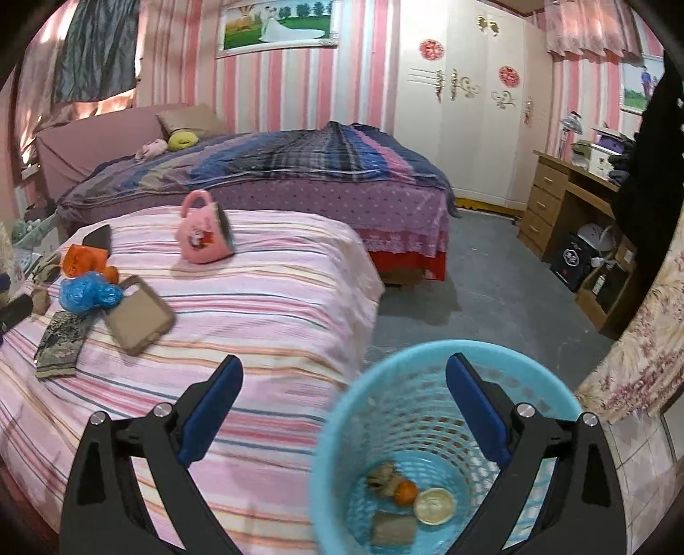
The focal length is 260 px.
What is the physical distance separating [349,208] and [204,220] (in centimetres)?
62.1

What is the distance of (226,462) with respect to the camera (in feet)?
0.435

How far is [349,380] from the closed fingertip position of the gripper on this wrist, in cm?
13.4

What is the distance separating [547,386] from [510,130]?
2493mm

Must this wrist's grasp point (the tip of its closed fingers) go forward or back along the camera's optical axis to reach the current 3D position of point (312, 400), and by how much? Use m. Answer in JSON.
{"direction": "forward", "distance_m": 0.059}

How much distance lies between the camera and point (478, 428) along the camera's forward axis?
73 mm

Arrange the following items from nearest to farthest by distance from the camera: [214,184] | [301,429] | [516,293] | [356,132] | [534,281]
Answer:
[301,429] → [214,184] → [516,293] → [534,281] → [356,132]

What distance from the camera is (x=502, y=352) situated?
21.7cm

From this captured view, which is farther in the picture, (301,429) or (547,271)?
(547,271)

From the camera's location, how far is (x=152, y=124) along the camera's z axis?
65.04 inches

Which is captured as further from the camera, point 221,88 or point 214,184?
point 221,88

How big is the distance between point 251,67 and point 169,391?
3064mm

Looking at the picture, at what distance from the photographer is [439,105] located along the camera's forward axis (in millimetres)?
1712

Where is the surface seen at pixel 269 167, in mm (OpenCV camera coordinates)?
(-258, -396, 842)

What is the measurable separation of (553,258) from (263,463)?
1973mm

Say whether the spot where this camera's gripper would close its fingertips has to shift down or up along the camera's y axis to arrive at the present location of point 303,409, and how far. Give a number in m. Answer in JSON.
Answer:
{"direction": "down", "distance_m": 0.061}

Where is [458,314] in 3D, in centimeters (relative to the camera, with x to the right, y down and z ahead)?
(47.8, 14.2, 101.0)

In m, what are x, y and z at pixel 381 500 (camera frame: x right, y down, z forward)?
(0.054, 0.309, 0.270)

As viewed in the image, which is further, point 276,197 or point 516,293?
point 516,293

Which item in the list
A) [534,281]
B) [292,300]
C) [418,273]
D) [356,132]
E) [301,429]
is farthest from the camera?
[356,132]

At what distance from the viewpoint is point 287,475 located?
0.438ft

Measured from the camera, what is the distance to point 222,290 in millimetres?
276

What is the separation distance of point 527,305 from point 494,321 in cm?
29.6

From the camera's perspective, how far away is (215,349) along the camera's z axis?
0.702ft

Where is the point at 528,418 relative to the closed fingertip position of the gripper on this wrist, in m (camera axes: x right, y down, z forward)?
(0.056, 0.007, -0.071)

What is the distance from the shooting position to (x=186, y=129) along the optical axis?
186.3 cm

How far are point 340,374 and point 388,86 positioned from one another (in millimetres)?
2832
